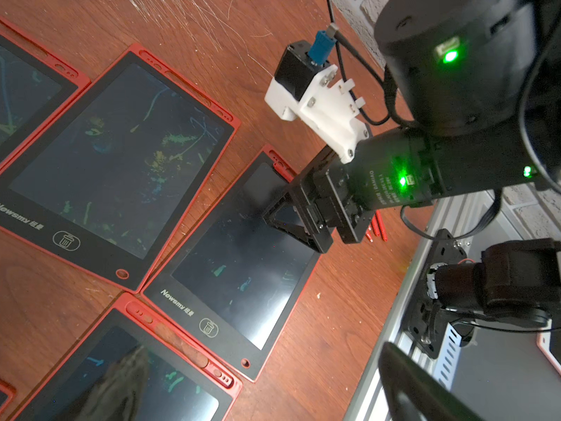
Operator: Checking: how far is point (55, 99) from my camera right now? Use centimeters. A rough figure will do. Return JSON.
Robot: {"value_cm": 22}
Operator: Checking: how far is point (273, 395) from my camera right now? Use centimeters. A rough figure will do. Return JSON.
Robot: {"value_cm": 24}
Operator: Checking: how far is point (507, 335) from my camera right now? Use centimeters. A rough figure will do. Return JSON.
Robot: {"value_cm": 45}
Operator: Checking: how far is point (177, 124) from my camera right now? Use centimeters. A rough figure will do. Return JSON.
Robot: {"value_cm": 26}
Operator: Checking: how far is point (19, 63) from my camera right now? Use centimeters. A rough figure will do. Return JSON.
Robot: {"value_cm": 21}
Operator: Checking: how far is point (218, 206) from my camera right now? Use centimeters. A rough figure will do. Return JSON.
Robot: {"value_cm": 26}
